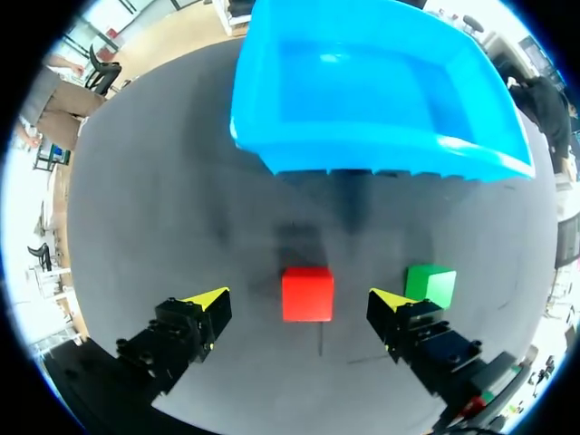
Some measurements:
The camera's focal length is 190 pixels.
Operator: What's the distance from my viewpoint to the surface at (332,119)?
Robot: About 5.0 in
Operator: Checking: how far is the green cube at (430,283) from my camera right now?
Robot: About 3.9 in
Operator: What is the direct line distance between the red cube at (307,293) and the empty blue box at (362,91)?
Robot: About 6.3 in
